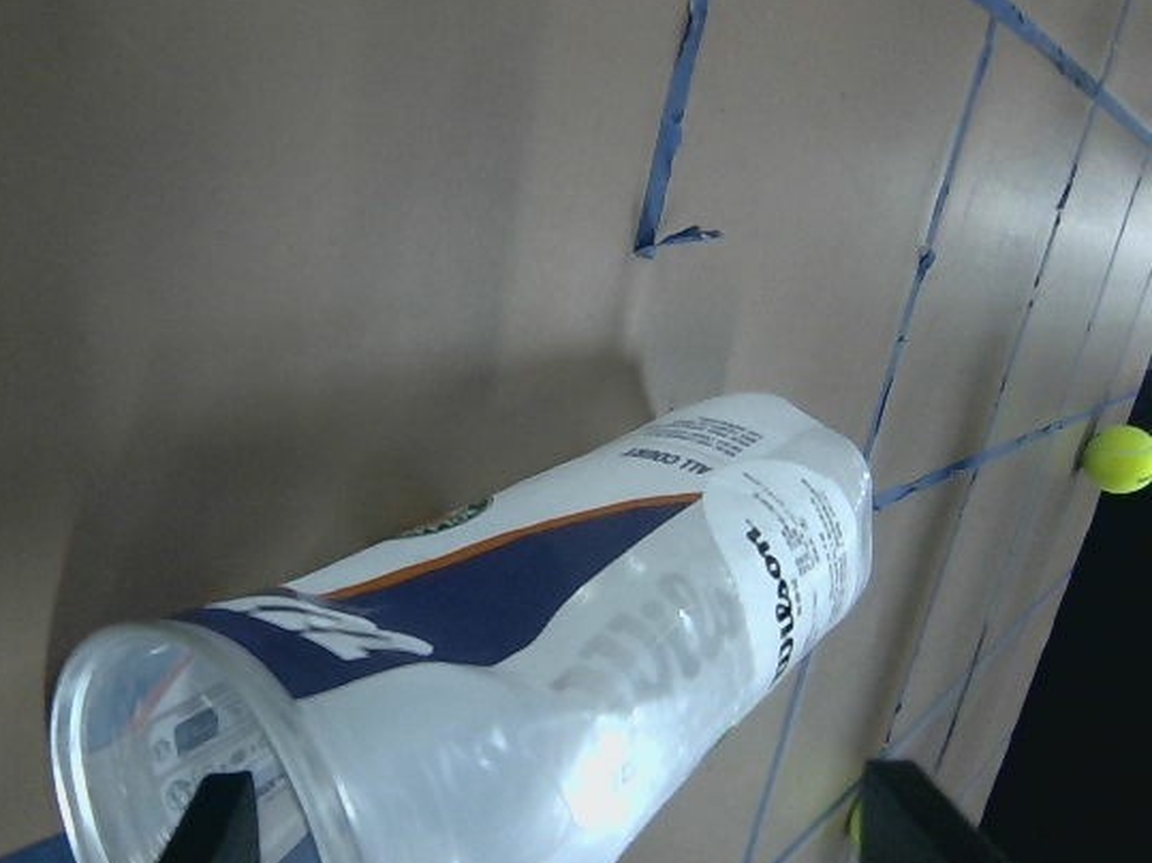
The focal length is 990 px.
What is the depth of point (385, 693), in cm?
14.3
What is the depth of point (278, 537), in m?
0.206
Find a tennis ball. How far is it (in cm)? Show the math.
Position in the image: (1116, 460)
Opposite edges: (1116, 426), (1116, 492)
Size in pixels = 492 - 426 = 66 px
Physical size ~ 6.7 cm
Distance = focal length * physical size / size in pixels = 990 * 6.7 / 66 = 100.5 cm
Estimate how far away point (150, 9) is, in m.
0.152
